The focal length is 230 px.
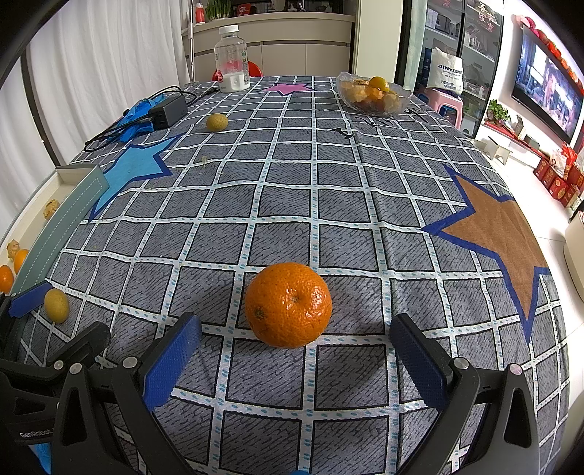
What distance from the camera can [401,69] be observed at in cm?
96.6

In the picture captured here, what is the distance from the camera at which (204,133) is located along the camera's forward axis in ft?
0.812

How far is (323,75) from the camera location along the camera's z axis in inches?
45.97

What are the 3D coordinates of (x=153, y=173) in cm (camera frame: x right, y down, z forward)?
(-15.0, -8.1, 19.8)

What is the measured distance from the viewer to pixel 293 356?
0.102m

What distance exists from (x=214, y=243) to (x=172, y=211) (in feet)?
0.193

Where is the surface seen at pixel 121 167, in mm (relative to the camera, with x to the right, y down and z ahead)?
(-228, -108, 219)

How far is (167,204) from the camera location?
0.170 meters

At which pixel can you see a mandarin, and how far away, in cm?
[288, 305], 8.8 cm

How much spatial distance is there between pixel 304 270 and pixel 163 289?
90mm

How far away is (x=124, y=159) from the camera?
232 millimetres

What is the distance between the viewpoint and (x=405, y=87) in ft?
3.468

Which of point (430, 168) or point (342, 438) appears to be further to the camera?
point (430, 168)

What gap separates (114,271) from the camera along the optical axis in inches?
5.07

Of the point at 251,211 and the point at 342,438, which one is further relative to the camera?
the point at 251,211

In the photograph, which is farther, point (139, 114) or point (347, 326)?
point (139, 114)

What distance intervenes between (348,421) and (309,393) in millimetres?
24

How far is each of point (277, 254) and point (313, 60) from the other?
1557 mm
